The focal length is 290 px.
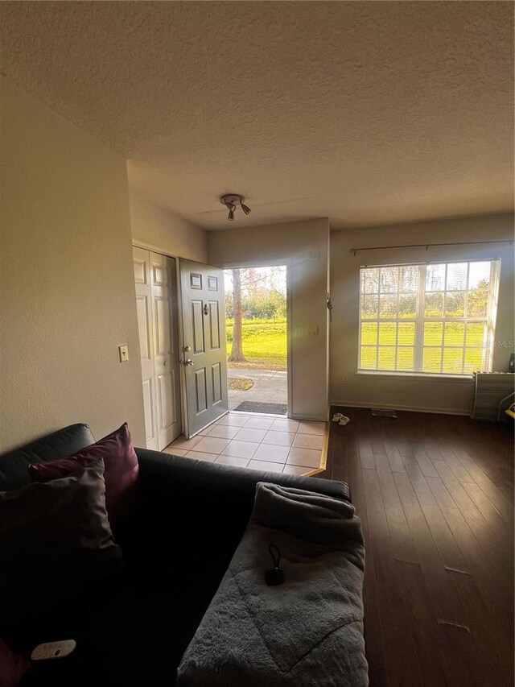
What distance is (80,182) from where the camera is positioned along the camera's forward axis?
5.30 ft

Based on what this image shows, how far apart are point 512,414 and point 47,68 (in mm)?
4444

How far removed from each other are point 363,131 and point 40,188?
1.78 m

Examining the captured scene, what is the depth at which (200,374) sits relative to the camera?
337 centimetres

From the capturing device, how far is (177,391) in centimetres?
317

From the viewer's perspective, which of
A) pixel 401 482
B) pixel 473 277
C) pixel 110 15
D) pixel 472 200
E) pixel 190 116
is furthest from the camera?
pixel 473 277

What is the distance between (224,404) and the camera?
392cm

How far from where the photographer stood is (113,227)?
1840mm

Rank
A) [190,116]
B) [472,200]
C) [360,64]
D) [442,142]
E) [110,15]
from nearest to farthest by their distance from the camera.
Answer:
[110,15] → [360,64] → [190,116] → [442,142] → [472,200]

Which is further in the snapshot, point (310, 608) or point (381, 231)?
point (381, 231)

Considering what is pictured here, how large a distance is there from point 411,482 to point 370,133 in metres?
2.50

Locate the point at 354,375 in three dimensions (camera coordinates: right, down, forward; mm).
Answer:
(1364, 453, 4043)

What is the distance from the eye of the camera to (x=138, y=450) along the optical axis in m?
1.61

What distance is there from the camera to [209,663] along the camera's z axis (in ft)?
2.34

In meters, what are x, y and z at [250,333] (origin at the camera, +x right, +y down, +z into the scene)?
(-0.22, -0.31, 9.09)

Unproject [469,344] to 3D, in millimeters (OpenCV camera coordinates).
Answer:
(2711, 10, 3674)

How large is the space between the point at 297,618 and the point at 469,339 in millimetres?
3949

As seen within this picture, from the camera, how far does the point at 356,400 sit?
13.3 feet

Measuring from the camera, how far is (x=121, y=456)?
134 cm

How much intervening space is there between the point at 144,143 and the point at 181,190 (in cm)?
68

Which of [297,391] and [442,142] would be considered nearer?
[442,142]

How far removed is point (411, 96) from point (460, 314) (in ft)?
9.91
